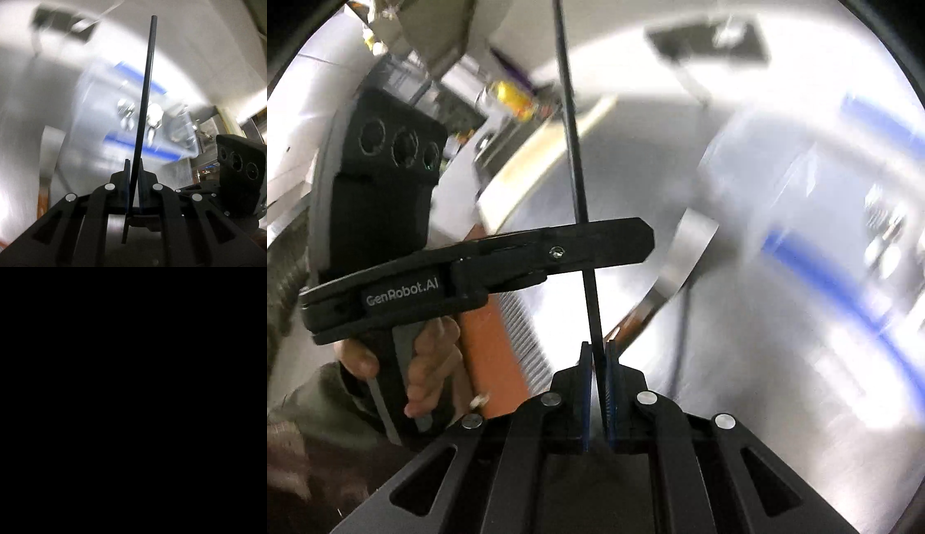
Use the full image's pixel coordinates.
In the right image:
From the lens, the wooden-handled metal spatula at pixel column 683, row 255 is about 27.7 centimetres away.
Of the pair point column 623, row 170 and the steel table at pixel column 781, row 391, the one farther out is point column 623, row 170.
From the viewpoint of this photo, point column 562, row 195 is 48.2 centimetres away.
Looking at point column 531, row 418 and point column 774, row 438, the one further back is point column 774, row 438.
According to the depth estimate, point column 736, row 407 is 19.5 centimetres from the camera.
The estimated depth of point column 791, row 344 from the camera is 17.8 centimetres.
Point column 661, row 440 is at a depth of 6.0 centimetres.
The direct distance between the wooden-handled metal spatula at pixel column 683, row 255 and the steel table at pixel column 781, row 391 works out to 18.3 centimetres.
